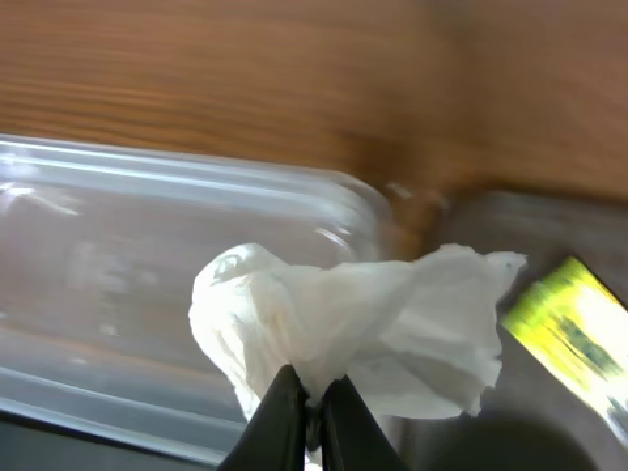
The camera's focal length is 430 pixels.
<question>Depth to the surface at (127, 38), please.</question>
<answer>Depth: 0.332 metres.</answer>
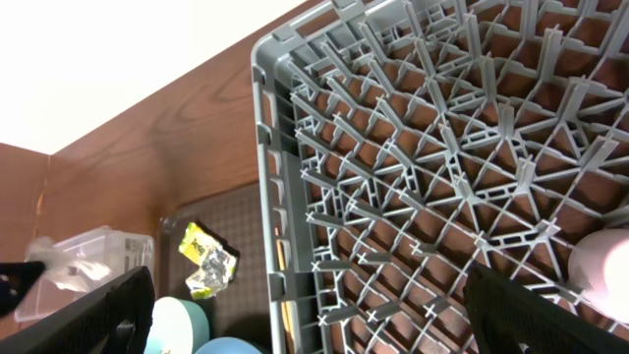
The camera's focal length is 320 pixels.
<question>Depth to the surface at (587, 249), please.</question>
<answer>Depth: 0.256 metres.</answer>
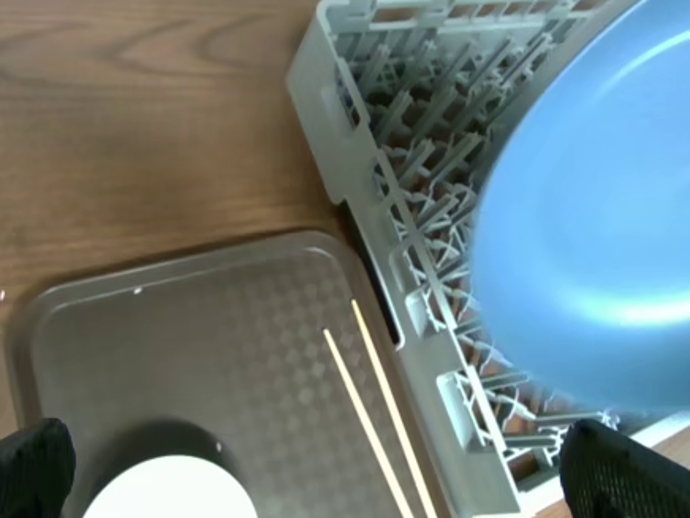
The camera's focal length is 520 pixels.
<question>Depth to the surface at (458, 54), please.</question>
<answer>Depth: 0.591 metres.</answer>
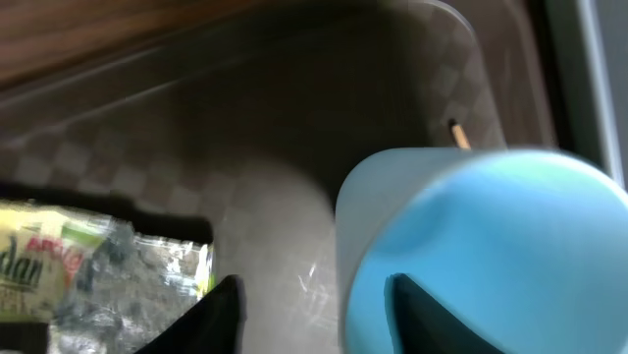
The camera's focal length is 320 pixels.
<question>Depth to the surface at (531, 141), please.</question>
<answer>Depth: 0.152 metres.</answer>
